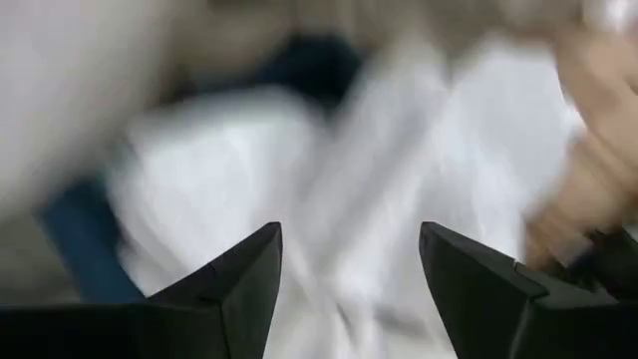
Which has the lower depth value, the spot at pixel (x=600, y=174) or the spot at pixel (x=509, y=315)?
the spot at pixel (x=509, y=315)
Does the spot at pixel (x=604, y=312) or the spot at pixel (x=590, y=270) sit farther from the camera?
the spot at pixel (x=590, y=270)
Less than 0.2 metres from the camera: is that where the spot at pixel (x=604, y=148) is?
no
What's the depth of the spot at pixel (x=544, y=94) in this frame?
0.293 metres
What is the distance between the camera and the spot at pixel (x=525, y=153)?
0.300 metres
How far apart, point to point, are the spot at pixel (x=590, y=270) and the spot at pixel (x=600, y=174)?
0.093 metres
